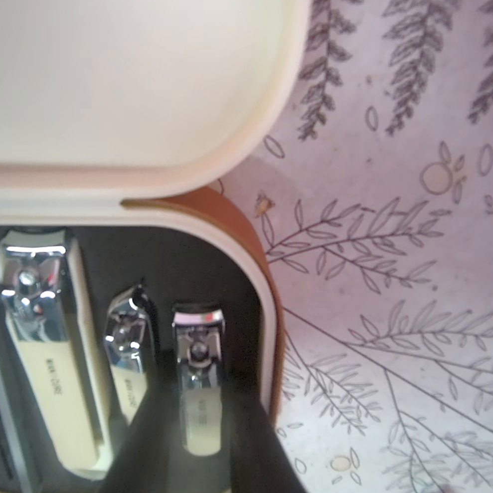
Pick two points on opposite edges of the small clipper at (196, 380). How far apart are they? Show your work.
Real size ≈ 1.3 cm
Endpoints: (177, 380), (222, 380)
Size in the image = 222 − 177 = 45 px
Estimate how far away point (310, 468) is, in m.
0.122
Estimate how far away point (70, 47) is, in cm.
6.2
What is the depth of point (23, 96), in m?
0.065
